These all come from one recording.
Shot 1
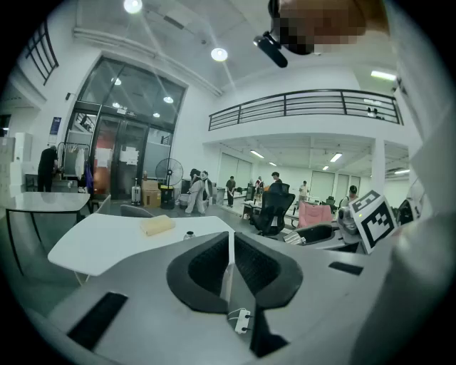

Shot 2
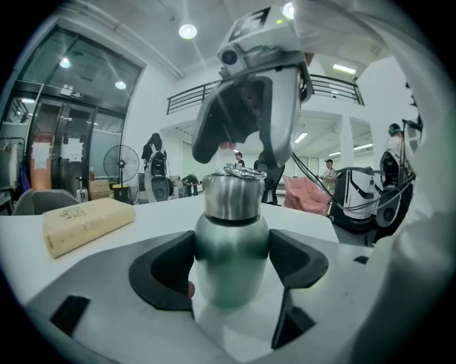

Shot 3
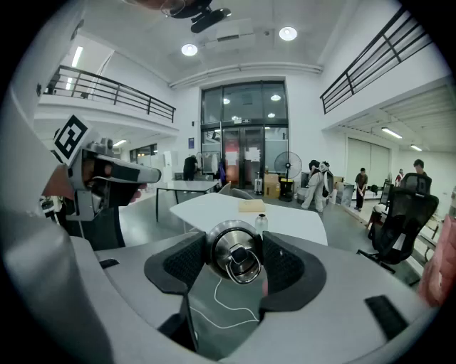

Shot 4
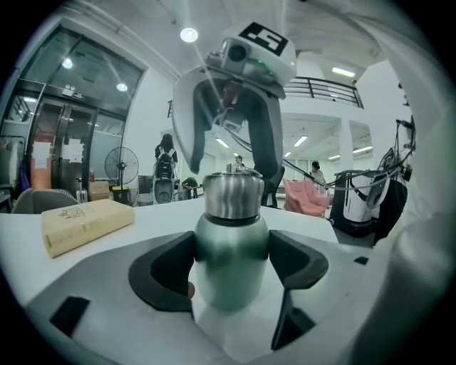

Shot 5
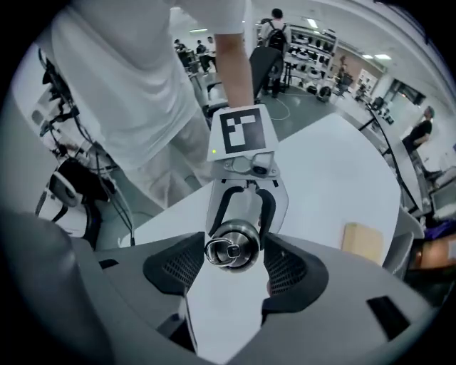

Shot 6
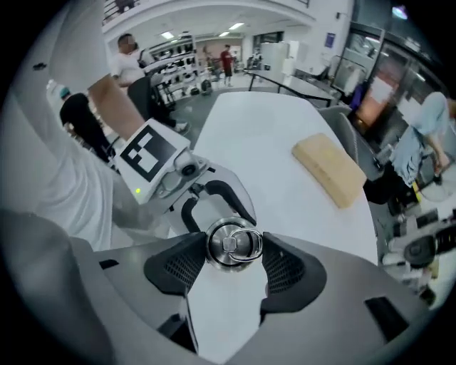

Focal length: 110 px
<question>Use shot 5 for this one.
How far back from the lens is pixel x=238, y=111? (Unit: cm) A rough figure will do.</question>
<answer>roughly 12 centimetres</answer>
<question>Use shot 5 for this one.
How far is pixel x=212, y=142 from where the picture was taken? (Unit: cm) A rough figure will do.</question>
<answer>roughly 13 centimetres</answer>
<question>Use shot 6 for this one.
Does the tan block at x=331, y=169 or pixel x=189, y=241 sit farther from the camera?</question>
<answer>the tan block at x=331, y=169</answer>
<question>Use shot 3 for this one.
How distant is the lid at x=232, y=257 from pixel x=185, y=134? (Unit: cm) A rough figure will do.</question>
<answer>roughly 491 centimetres</answer>
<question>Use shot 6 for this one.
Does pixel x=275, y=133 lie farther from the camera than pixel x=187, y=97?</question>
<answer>no</answer>
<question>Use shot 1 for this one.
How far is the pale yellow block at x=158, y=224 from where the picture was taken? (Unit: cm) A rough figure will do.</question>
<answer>roughly 64 centimetres</answer>
